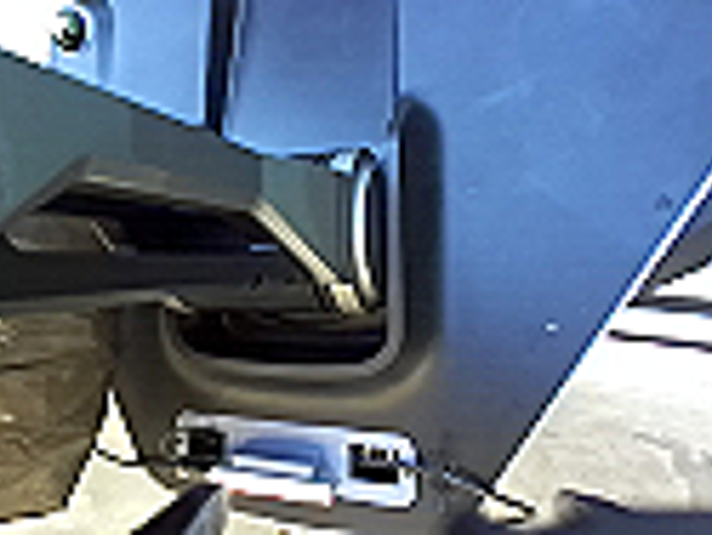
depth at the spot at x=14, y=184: 13.4 centimetres
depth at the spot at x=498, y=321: 37.3 centimetres
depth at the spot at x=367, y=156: 35.4 centimetres
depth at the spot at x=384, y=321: 38.5 centimetres
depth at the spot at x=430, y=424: 38.6 centimetres
